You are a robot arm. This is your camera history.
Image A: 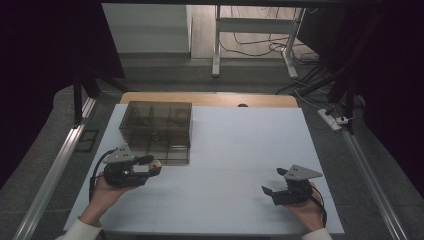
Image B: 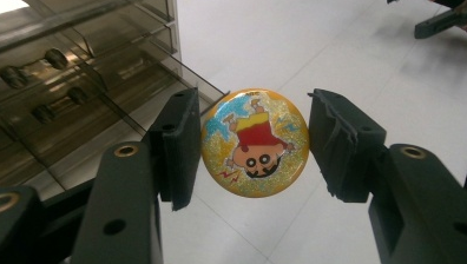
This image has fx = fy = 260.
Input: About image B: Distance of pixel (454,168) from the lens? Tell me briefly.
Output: Maybe 24.8 cm.
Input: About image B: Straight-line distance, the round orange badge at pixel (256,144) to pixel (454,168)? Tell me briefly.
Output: About 26.4 cm, straight-line.
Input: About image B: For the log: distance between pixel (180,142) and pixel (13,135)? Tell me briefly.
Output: Somewhere around 16.7 cm.
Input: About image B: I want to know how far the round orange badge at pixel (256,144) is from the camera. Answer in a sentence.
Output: The round orange badge at pixel (256,144) sits about 9.4 cm away.
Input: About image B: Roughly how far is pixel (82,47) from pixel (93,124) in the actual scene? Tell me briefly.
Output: 7.3 cm
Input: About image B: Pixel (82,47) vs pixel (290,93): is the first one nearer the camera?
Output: Yes.
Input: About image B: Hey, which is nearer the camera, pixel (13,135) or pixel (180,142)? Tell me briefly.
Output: Pixel (180,142), it seems.
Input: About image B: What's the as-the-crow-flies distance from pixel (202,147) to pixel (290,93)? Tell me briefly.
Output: About 21.1 cm, straight-line.
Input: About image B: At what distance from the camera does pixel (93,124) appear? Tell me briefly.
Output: Close to 22.6 cm.
